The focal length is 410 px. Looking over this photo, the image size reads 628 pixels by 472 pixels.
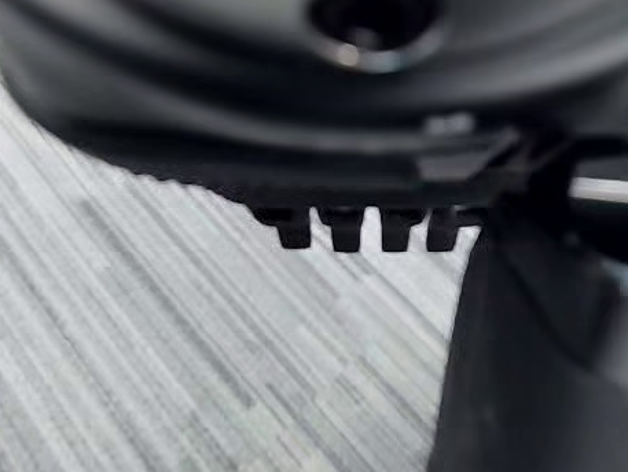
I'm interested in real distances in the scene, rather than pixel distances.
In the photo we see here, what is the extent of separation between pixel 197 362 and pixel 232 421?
0.095 metres

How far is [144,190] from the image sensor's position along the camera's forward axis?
74.0 centimetres

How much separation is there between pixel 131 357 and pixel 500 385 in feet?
1.995

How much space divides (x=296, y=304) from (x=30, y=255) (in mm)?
382

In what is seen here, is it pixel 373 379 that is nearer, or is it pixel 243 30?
pixel 243 30

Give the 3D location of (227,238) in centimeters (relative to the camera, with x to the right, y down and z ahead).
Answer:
(-14.1, 0.8, 70.6)

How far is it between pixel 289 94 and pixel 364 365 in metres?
0.615

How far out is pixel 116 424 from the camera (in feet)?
1.741

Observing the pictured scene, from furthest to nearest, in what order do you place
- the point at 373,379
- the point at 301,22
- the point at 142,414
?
the point at 373,379 → the point at 142,414 → the point at 301,22

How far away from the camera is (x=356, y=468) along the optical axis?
0.535m

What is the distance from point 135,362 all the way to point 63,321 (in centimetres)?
11.2

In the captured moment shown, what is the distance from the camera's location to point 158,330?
0.602 m

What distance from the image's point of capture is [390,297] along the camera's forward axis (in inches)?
26.99

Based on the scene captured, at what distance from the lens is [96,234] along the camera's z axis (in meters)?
0.683

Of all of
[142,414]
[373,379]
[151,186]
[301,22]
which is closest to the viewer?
[301,22]

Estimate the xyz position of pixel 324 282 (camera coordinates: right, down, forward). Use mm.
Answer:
(19, 82, 687)

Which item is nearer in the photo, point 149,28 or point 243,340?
point 149,28

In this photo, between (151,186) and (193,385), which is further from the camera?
(151,186)

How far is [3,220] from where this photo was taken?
0.679 meters

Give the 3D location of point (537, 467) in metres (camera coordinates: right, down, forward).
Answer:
(0.028, 0.029, 0.046)

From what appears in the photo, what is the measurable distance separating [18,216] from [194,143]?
764 millimetres

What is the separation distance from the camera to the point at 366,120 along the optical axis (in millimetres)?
45

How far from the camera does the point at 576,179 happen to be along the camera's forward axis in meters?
0.042
